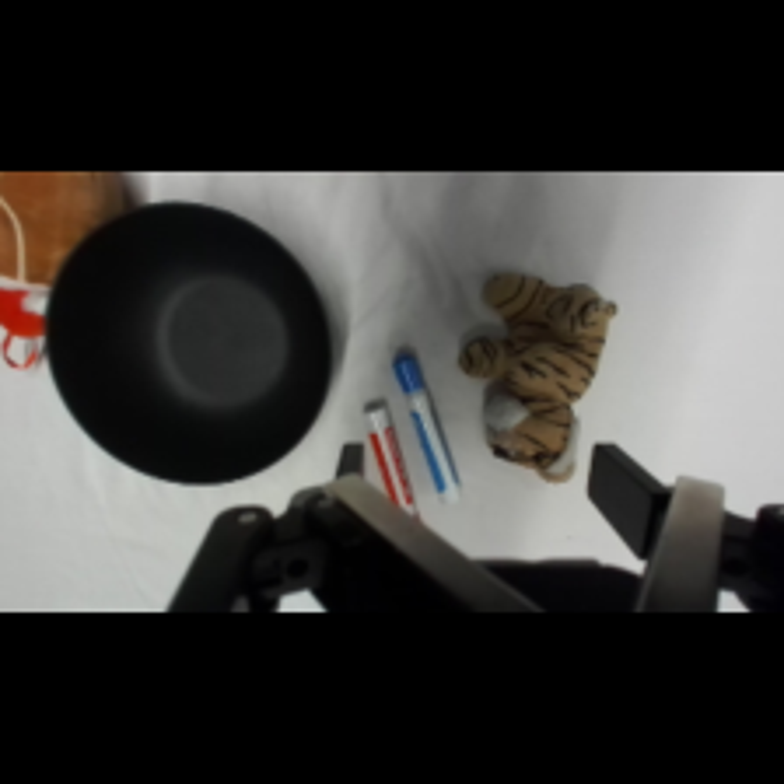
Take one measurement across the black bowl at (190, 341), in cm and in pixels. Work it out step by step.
True size ≈ 17.3 cm
Opposite edges: (86, 242), (292, 447)
Apparent size = sqrt((292 - 86)^2 + (447 - 242)^2) = 291 px
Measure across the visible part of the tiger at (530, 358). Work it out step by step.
True size ≈ 12.5 cm
Opposite edges: (503, 458), (550, 286)
Apparent size = sqrt((550 - 503)^2 + (458 - 286)^2) = 178 px
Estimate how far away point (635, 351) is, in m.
0.322
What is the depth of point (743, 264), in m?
0.308
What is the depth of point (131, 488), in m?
0.346
